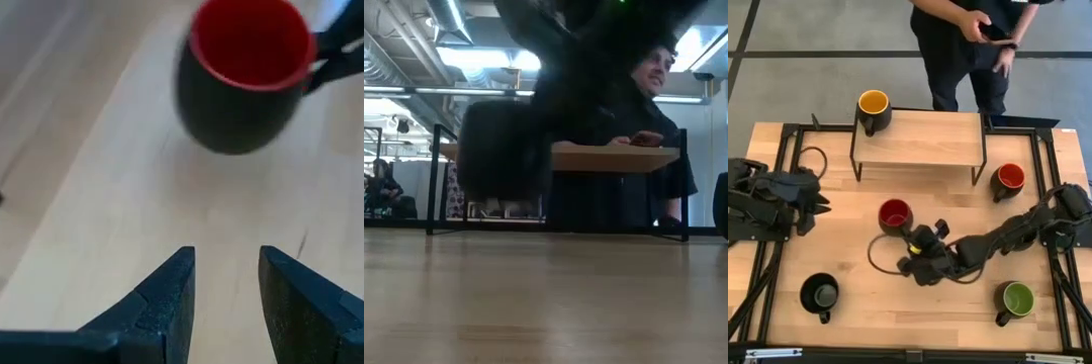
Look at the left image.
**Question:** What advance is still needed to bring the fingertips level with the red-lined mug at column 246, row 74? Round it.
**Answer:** approximately 0.21m

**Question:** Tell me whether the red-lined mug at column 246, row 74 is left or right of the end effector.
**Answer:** right

